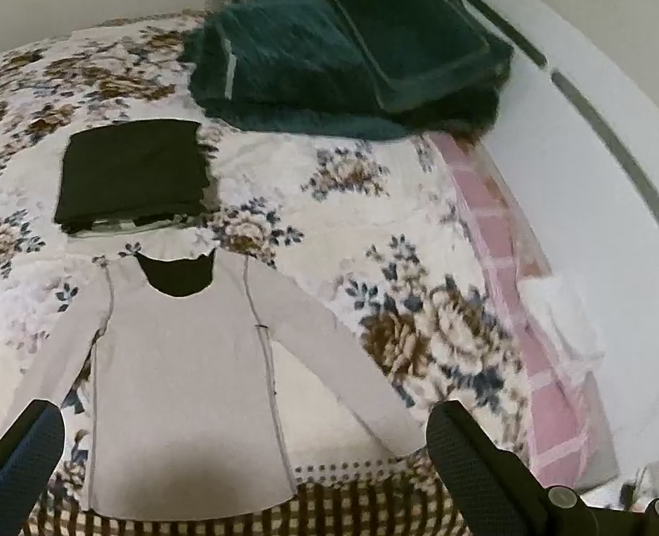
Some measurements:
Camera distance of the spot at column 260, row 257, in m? ~0.863 meters
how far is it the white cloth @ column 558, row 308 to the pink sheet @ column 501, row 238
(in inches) ~8.9 inches
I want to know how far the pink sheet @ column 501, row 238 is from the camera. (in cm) ~102.0 centimeters
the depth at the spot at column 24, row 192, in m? ~0.835 meters
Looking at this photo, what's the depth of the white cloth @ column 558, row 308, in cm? ~90.2 centimeters
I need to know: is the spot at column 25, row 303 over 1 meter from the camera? no
